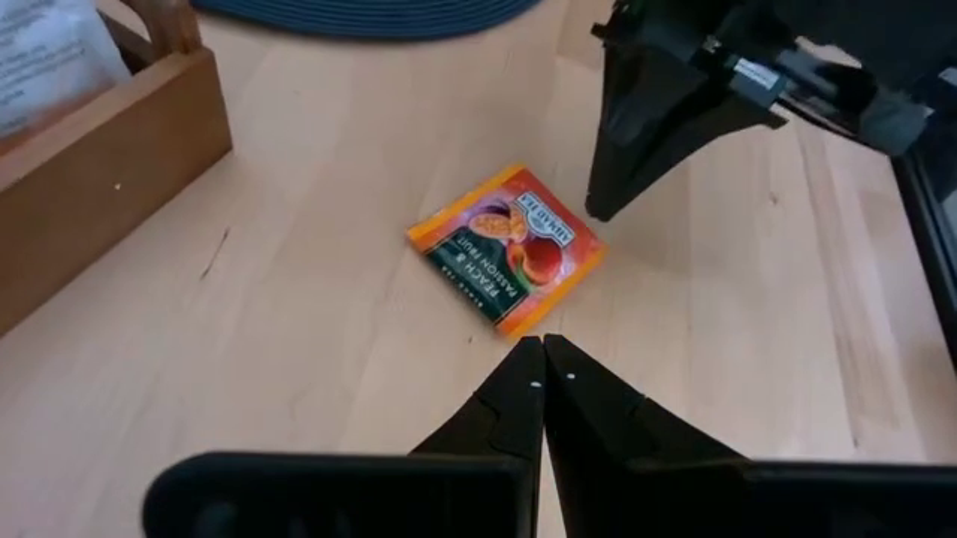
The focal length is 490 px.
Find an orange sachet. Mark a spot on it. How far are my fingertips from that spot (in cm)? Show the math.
Where the fingertips would meet: at (527, 359), depth ~ 11.0 cm
Orange sachet: at (513, 248), depth ~ 21.7 cm
Ahead = object depth - fingertip depth = 21.7 - 11.0 = 10.7 cm
Right of the fingertips ~ 0.4 cm
Down from the fingertips ~ -3.0 cm
Straight-line distance = sqrt(ahead**2 + right**2 + down**2) = sqrt(10.7**2 + 0.4**2 + (-3.0)**2) = 11.1 cm
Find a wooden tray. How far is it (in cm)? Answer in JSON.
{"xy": [105, 166], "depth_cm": 14.4}
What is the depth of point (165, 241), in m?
0.174
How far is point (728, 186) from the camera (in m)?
0.294
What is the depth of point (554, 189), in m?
0.247
